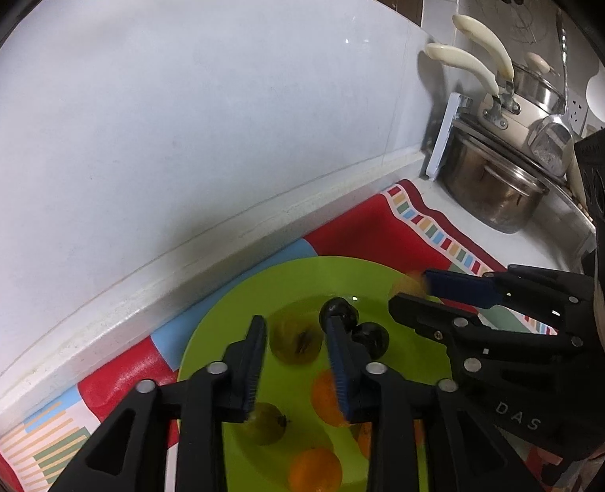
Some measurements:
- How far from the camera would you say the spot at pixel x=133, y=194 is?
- Somewhere near 108 millimetres.
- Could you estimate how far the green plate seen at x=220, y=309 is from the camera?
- 163 millimetres.
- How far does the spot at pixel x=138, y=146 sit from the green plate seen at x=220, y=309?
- About 120 millimetres apart.
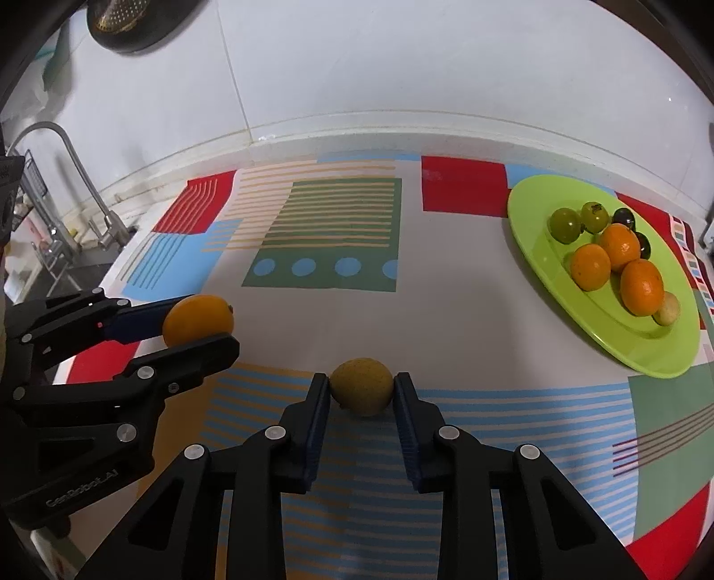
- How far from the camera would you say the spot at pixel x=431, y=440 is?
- Somewhere near 76 millimetres.
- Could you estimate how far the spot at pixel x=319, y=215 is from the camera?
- 215 millimetres.
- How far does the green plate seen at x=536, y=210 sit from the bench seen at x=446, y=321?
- About 128 millimetres apart.
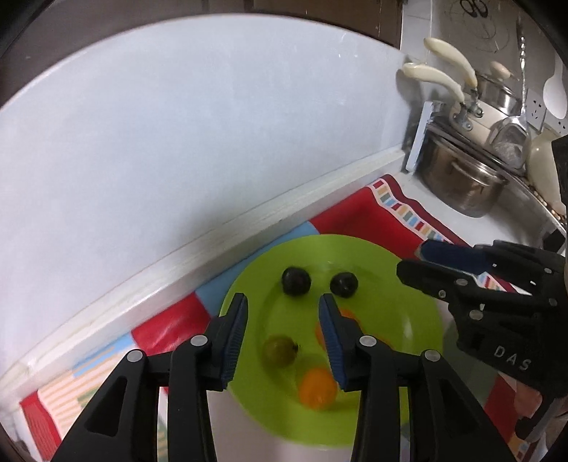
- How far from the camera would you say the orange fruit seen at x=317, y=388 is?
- Somewhere near 132 millimetres.
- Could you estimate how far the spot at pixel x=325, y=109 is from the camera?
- 204 millimetres.
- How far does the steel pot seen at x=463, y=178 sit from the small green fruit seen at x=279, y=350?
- About 384 millimetres apart.
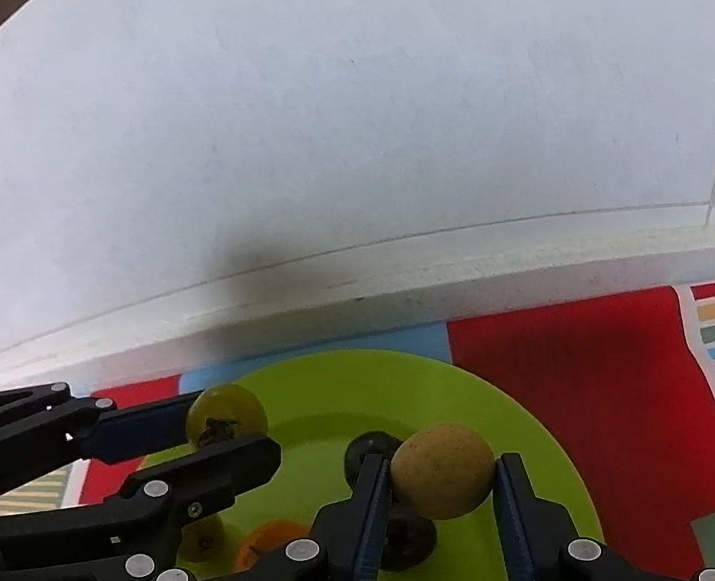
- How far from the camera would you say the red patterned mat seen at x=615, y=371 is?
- Somewhere near 178 millimetres.
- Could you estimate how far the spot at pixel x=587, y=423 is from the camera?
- 166 millimetres.
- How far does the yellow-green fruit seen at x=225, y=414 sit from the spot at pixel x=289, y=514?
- About 63 millimetres apart.
